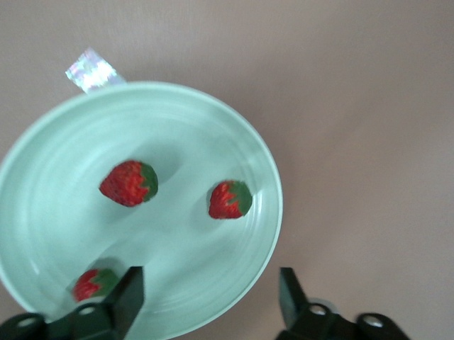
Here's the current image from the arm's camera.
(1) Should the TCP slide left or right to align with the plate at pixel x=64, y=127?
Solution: Left
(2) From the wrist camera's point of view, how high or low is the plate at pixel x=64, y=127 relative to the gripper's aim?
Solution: Up 3.5 inches
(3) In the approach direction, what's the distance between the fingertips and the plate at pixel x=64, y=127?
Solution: Roughly 0.6 inches
